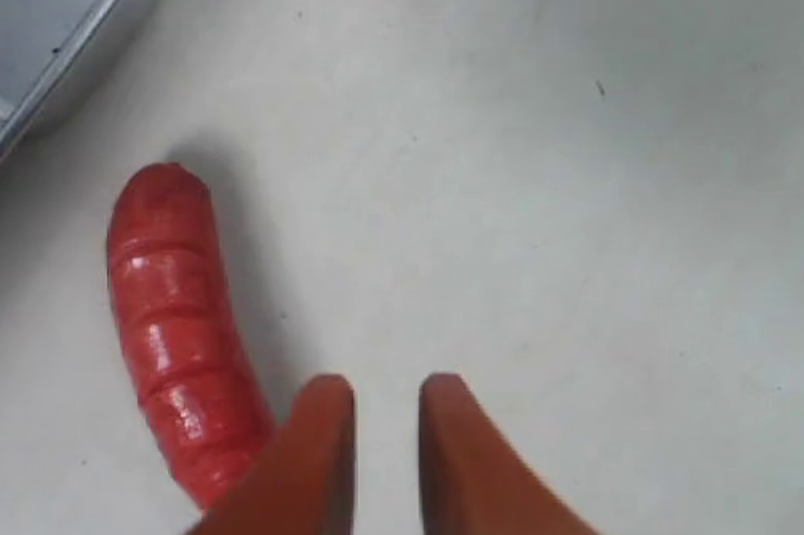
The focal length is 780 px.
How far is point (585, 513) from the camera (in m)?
0.224
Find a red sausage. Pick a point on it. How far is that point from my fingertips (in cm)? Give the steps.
Where the fingertips would meet: pixel (389, 437), depth: about 12.0 cm
Red sausage: pixel (173, 312), depth: about 18.5 cm
Ahead = object depth - fingertip depth = 18.5 - 12.0 = 6.5 cm
Right of the fingertips: about -5.0 cm
Down from the fingertips: about -1.2 cm
Total distance = sqrt(ahead^2 + right^2 + down^2) = sqrt(6.5^2 + (-5.0)^2 + (-1.2)^2) = 8.3 cm
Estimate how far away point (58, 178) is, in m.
0.207
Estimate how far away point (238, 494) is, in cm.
8.3
